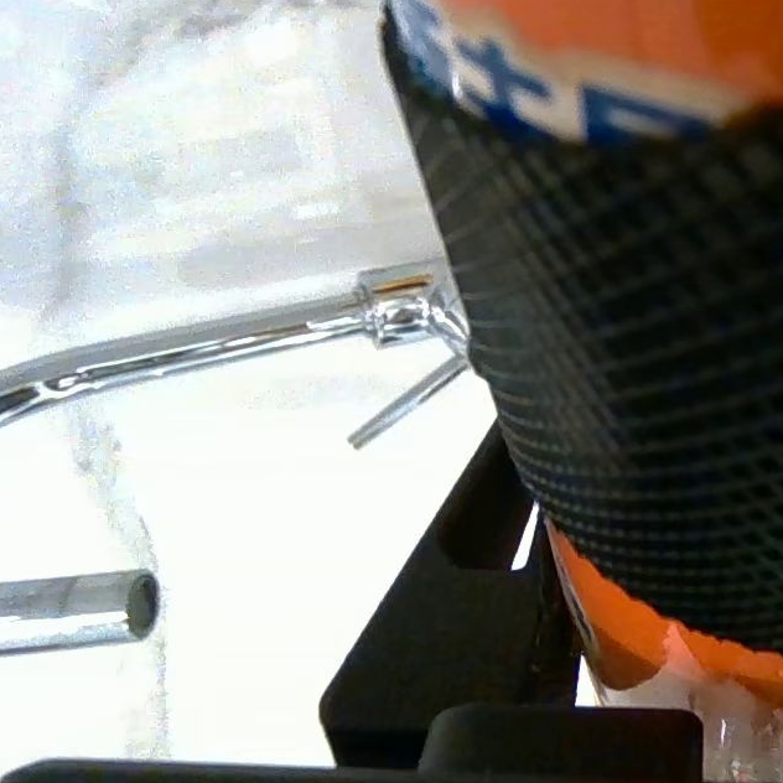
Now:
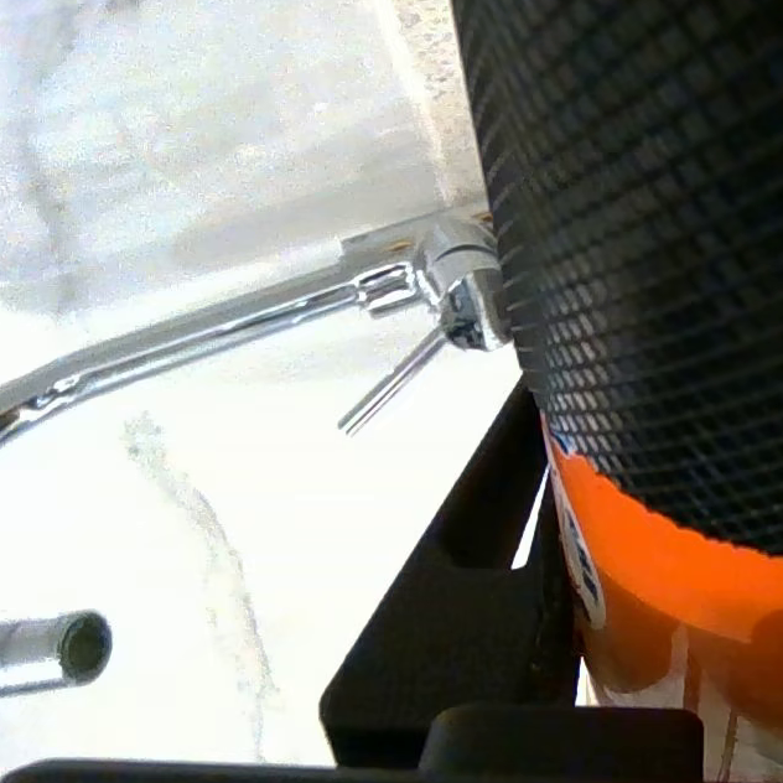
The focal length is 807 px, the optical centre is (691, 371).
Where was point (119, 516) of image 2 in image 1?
[46, 538]
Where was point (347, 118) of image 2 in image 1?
[374, 165]
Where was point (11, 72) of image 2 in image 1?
[70, 78]
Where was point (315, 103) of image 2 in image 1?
[348, 148]
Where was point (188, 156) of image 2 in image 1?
[219, 179]
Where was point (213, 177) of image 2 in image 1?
[238, 202]
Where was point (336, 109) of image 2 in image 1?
[366, 156]
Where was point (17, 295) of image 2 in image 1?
[6, 292]
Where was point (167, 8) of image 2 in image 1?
[233, 44]
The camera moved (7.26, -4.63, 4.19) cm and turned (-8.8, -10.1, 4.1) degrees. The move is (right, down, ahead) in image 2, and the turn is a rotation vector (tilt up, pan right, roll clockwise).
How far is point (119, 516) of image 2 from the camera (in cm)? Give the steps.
Match in image 1: (46, 538)
Lens distortion: too large to triangulate
Depth: about 50.1 cm
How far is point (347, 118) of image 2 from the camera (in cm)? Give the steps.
Match in image 1: (374, 165)
Lens distortion: small
Without the rotation = (374, 165) rotated by (8.8, 10.1, -4.1) degrees = (500, 60)
Parallax in x = 500 - 347 = 153 px
Pixels from centre = 500 - 691 = -191 px
Depth = (focal length * move right - pixels from centre * move ahead) / parallax = (807 * 7.26 - (-191) * 4.19) / 153 = (5858.82 - (-800.29)) / 153 = 6659.11 / 153 = 43.5 cm
